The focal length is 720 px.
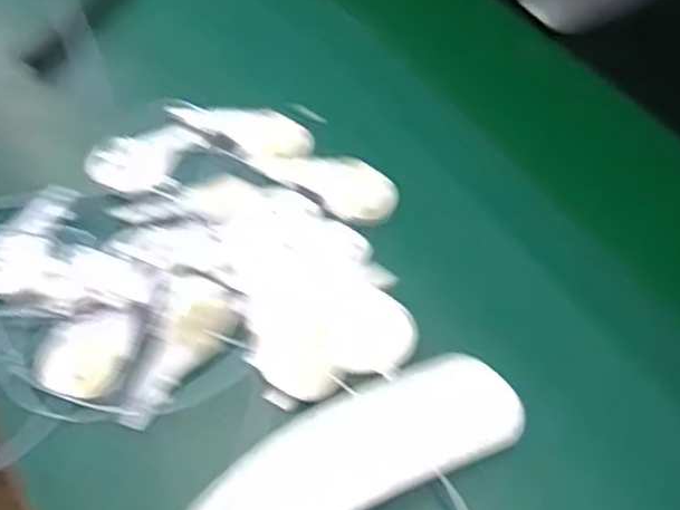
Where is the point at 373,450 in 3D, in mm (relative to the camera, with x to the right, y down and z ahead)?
(19, 106, 398)

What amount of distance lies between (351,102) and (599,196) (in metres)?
0.285

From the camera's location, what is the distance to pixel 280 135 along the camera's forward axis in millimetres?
553

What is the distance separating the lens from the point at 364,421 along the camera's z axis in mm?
410

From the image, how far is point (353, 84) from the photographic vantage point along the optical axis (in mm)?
789

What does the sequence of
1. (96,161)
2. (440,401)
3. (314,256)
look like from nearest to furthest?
(440,401)
(314,256)
(96,161)

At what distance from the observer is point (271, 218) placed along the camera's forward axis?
502mm

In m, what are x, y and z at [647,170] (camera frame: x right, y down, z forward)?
(0.307, -0.085, 0.699)

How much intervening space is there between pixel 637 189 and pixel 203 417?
489 mm

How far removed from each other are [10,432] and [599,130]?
587 millimetres

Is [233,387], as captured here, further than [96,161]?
No

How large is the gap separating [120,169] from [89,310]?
122 mm

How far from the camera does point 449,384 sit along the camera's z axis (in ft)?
1.417

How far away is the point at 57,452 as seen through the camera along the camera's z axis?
445mm

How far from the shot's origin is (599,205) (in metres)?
0.730

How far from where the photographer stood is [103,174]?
0.531 meters

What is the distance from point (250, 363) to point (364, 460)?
9.7 cm

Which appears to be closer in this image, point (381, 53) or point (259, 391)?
point (259, 391)

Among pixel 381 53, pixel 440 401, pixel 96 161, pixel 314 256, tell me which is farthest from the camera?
pixel 381 53

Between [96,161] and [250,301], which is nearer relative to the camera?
[250,301]

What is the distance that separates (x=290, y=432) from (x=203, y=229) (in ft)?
0.562

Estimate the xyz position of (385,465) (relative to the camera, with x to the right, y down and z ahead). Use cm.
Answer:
(2.5, 11.3, 39.4)

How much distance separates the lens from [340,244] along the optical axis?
490 mm
